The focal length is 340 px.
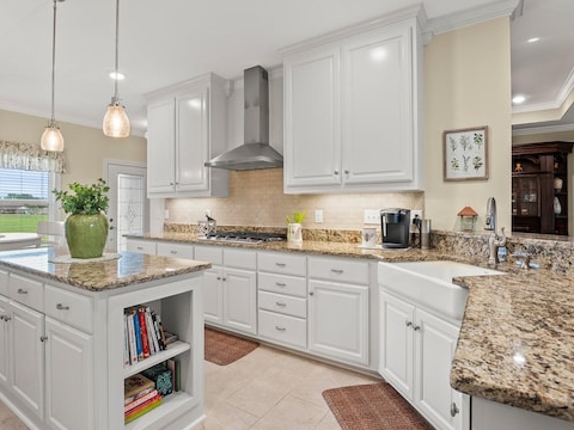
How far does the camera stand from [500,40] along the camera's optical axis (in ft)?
8.19

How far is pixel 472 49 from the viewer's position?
101 inches

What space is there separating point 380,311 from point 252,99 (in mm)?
2380

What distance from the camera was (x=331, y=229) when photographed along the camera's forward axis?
10.6 ft

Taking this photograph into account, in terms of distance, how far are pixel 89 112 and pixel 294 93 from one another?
3.55 metres

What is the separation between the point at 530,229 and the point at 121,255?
5.82 m

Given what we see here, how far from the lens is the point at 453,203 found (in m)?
2.65

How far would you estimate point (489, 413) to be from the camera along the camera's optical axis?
59cm

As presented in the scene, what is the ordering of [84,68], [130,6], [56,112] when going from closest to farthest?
[130,6], [84,68], [56,112]

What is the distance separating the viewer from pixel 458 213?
2.60 m

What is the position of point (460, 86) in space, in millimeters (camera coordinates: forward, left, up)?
(2617, -1300, 964)

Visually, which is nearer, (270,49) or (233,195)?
(270,49)

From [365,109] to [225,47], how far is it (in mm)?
1391

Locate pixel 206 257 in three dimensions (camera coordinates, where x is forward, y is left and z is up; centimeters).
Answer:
(319, 76, -40)

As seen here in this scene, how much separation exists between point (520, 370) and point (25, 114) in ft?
19.4

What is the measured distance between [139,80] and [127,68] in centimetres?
31

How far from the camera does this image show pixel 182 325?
1849 millimetres

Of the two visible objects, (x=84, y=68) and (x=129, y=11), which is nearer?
(x=129, y=11)

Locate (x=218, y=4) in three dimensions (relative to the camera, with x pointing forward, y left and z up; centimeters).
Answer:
(239, 49, 149)

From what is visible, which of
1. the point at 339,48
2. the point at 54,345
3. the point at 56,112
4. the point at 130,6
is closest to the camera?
the point at 54,345

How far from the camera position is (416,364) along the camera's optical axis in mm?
1883

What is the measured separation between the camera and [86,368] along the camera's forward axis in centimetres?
140

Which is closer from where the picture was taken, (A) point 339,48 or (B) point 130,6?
(B) point 130,6
